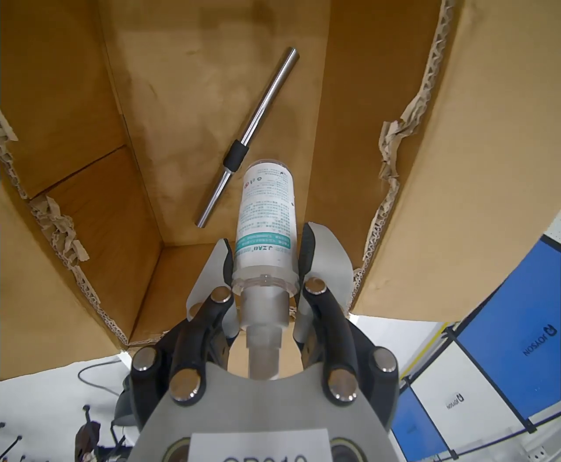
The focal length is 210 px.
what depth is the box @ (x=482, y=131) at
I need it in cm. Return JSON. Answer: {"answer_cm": 11.6}
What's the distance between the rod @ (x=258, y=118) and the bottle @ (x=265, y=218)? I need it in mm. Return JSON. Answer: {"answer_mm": 166}
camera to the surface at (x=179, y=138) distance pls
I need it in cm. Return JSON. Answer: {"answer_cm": 24.0}
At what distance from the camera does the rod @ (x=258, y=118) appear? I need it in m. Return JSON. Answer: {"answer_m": 0.229}
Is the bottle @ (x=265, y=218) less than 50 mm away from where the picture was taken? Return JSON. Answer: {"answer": false}
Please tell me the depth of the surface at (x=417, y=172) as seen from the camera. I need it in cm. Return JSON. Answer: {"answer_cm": 13.6}
